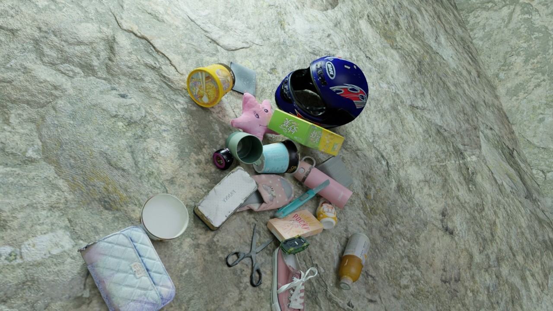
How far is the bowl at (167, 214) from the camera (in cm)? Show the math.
Edges: (139, 217), (188, 217)
Real span across the line of sight ≈ 11.6 cm
Span in pixels = 188 - 139 = 49 px
Focal length ≈ 400 px
Distance = focal length × real span / span in pixels = 400 × 11.6 / 49 = 94.7 cm
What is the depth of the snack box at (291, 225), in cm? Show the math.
Edges: (272, 233), (317, 220)
Real span across the line of sight ≈ 13.8 cm
Span in pixels = √((317 - 272)² + (233 - 220)²) = 47 px
Distance = focal length × real span / span in pixels = 400 × 13.8 / 47 = 117.4 cm
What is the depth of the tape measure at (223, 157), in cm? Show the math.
Edges: (216, 150), (227, 168)
Real span across the line of sight ≈ 6.1 cm
Span in pixels = √((227 - 216)² + (168 - 150)²) = 21 px
Distance = focal length × real span / span in pixels = 400 × 6.1 / 21 = 116.2 cm
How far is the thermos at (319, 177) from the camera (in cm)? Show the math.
Edges: (298, 164), (347, 201)
Real span across the line of sight ≈ 19.4 cm
Span in pixels = √((347 - 298)² + (201 - 164)²) = 61 px
Distance = focal length × real span / span in pixels = 400 × 19.4 / 61 = 127.2 cm
